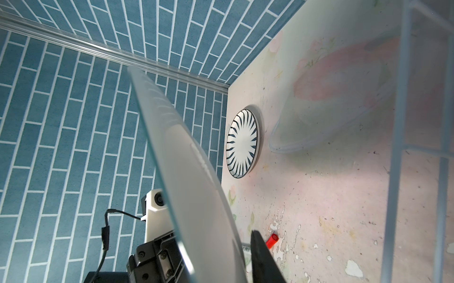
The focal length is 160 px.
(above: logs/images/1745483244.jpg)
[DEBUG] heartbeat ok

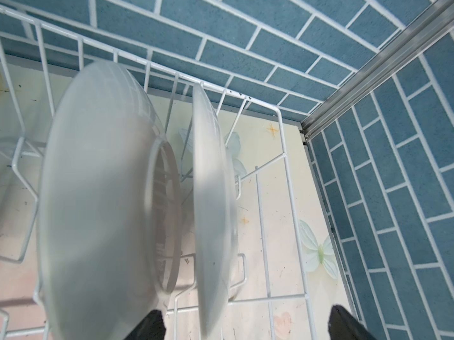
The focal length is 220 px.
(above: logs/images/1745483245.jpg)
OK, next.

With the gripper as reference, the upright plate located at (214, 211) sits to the left.
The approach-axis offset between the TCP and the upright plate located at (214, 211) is 3.1 centimeters.
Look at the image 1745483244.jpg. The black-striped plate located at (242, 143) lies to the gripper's right.
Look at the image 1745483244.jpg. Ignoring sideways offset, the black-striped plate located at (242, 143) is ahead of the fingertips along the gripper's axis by 40.9 centimeters.
